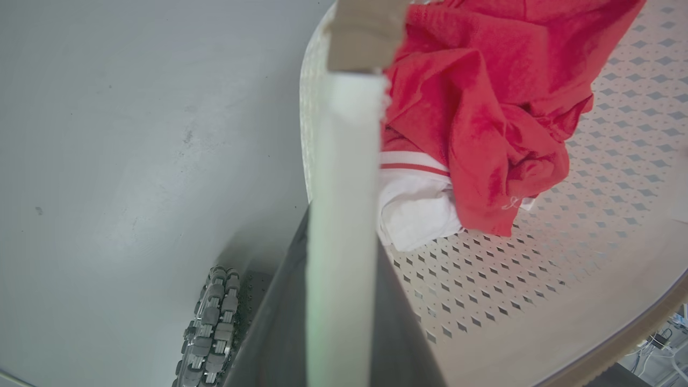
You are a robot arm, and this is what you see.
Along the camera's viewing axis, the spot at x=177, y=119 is 383 millimetres out.
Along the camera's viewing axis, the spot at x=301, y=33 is 388 millimetres out.
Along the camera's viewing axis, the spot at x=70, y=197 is 386 millimetres out.
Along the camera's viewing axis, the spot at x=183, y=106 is 381 millimetres out.
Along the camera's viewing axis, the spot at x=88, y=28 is 331 millimetres out.
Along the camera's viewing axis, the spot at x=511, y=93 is 194 millimetres out.
